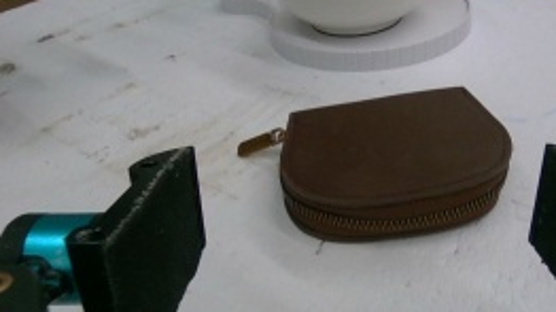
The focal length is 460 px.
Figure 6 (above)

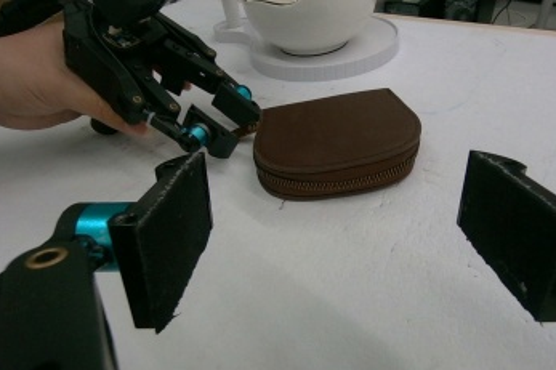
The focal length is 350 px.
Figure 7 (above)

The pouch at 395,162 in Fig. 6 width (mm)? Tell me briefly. The pouch at 395,162 in Fig. 6: about 103 mm.
